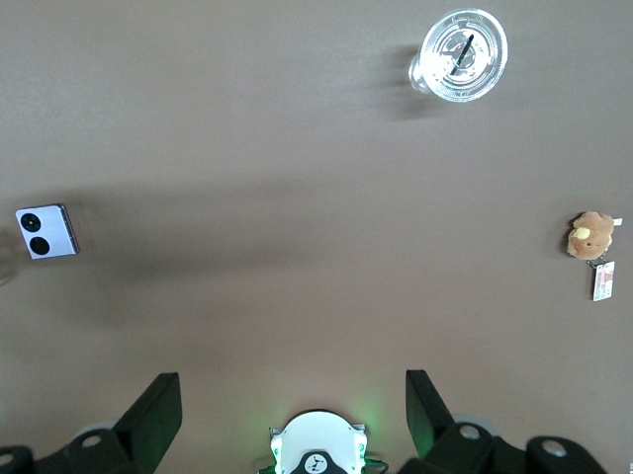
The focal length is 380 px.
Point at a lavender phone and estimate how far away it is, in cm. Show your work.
Pixel: (45, 232)
Edge pixels: (38, 206), (55, 257)
Size in pixels = √((55 − 38)² + (257 − 206)²) = 54 px
Physical size ≈ 8.5 cm
Depth = focal length × physical size / size in pixels = 380 × 8.5 / 54 = 59.8 cm
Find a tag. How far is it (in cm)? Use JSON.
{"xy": [603, 281], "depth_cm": 65.0}
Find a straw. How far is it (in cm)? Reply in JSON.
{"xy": [464, 52], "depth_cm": 41.6}
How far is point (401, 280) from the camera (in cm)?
65.1
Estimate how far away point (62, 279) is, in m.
0.654
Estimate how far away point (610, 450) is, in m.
0.758
